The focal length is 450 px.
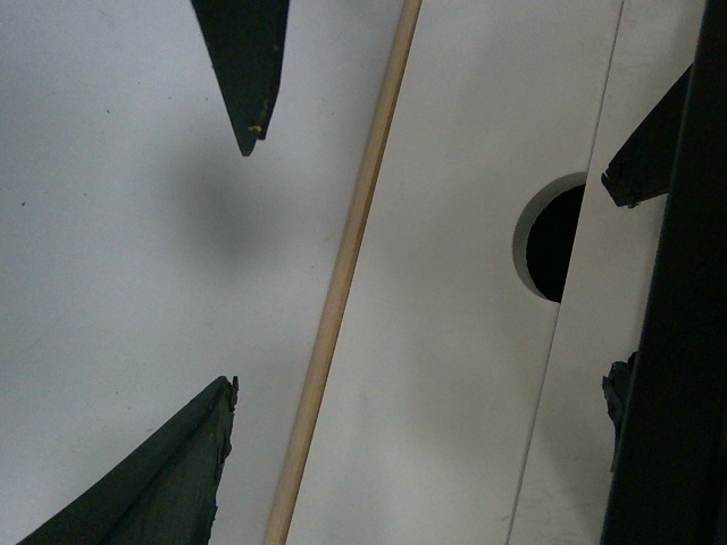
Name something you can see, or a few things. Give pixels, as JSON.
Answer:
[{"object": "dark half-round notch", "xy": [551, 239]}]

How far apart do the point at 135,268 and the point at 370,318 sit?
97 millimetres

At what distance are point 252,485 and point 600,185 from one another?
0.190m

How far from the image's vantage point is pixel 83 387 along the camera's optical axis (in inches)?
6.49

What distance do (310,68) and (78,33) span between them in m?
0.093

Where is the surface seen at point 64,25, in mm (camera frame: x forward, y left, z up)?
(154, 103, 87)

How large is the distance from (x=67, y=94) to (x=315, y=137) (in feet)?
0.326

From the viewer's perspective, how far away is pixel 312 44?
21.0 centimetres

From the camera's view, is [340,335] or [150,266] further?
[340,335]

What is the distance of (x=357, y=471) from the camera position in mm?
184

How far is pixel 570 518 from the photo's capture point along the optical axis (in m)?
0.101

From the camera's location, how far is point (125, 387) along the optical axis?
0.173 meters

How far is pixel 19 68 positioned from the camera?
0.148 meters

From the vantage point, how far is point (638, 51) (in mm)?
114

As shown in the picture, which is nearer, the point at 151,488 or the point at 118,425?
the point at 151,488

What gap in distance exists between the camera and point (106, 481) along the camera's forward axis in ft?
0.231

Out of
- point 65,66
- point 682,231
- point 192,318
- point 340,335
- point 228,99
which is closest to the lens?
point 682,231

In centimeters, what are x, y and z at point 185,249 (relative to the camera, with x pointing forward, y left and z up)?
(18.3, 7.2, 1.2)
